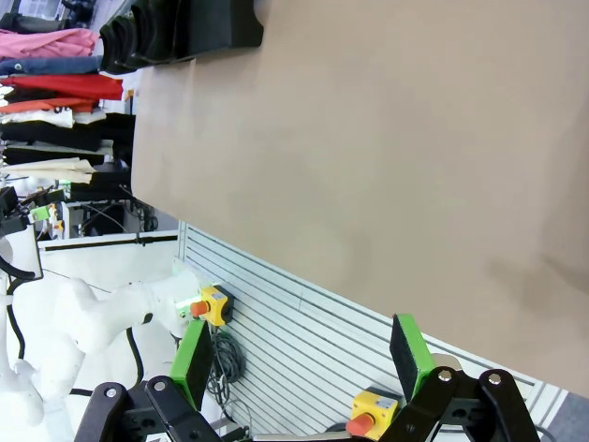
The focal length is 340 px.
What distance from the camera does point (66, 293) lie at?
71.8 centimetres

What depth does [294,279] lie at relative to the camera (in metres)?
0.700

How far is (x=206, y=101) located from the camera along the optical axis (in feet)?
2.104

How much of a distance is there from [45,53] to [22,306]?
1.383 meters

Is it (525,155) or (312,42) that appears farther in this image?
(312,42)

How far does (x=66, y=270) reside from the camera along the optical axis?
3.138ft

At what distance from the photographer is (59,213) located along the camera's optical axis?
9.219 ft

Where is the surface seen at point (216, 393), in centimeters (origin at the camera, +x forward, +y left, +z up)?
(90.2, 23.2, -51.1)

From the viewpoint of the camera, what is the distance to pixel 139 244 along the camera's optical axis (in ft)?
3.864

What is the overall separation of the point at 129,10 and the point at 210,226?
49.9cm

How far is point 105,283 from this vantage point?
3.515ft

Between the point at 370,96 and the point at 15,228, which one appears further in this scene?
the point at 15,228

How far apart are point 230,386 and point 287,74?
0.837 metres

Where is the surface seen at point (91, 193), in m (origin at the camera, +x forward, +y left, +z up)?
(2.614, 1.784, 0.248)

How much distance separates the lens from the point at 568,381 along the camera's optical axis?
248mm

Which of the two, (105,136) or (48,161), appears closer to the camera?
(48,161)

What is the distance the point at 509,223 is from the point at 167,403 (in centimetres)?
34.0
